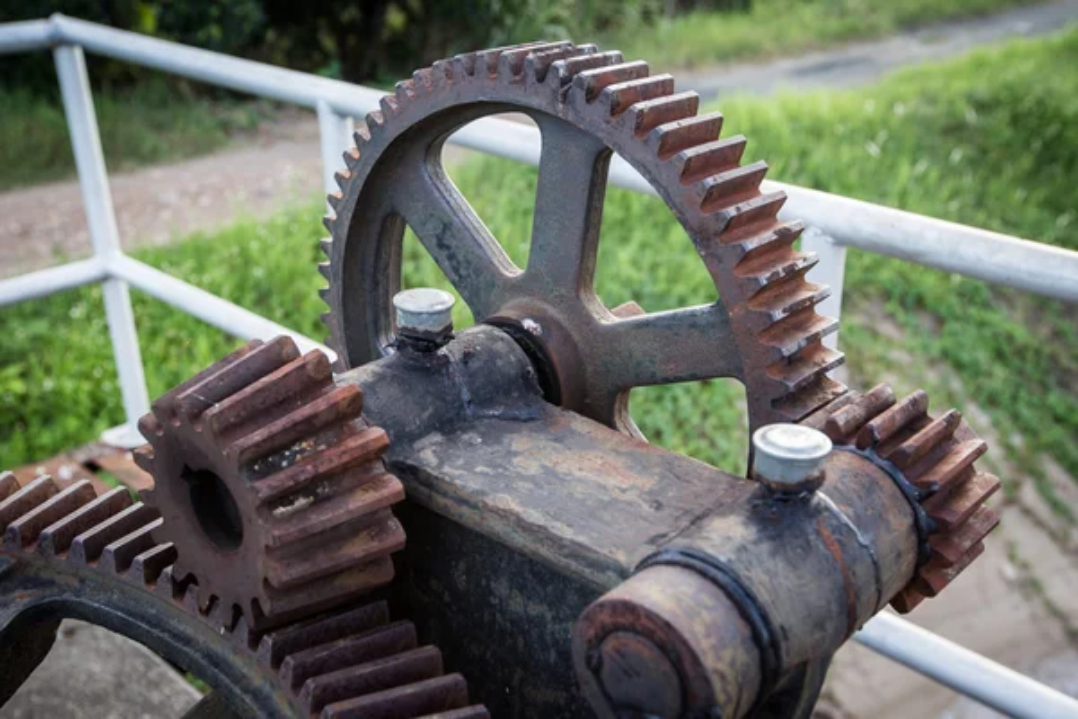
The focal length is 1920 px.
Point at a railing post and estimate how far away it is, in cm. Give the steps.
Location: (103, 236)
Endpoints: (67, 45), (139, 441)
Size in the image = sqrt((139 - 67)^2 + (441 - 45)^2) = 402 px
True size: about 85.3 cm
Depth = focal length * true size / size in the image = 1920 * 85.3 / 402 = 407.4 cm
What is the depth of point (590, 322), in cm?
250.4
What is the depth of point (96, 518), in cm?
247.1
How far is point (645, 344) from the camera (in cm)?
246.0
